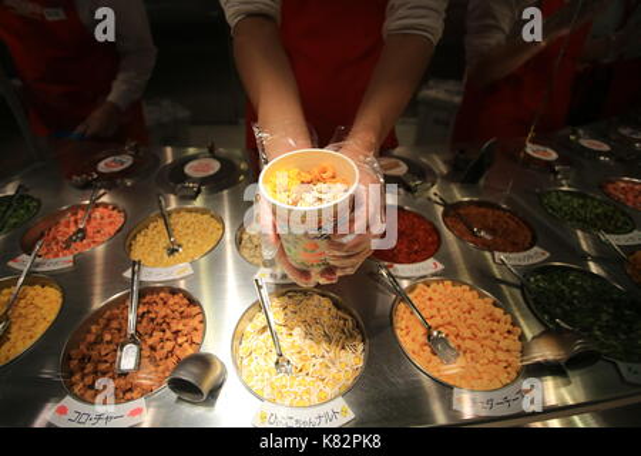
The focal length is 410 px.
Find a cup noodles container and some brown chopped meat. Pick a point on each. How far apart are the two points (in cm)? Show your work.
Cup noodles container: at (309, 218), depth ≈ 36.0 cm
Brown chopped meat: at (157, 346), depth ≈ 49.8 cm
Offset across the image ≈ 24.0 cm
Depth offset = 49.8 − 36.0 = 13.8 cm
Distance = √(offset across the image² + depth offset²) = √(24.0² + 13.8²) = 27.7 cm
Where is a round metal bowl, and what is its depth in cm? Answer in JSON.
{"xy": [100, 314], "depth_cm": 52.7}
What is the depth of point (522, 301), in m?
0.540
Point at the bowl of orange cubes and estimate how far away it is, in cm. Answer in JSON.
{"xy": [463, 332], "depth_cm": 51.5}
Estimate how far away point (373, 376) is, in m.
0.465
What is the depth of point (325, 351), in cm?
50.2
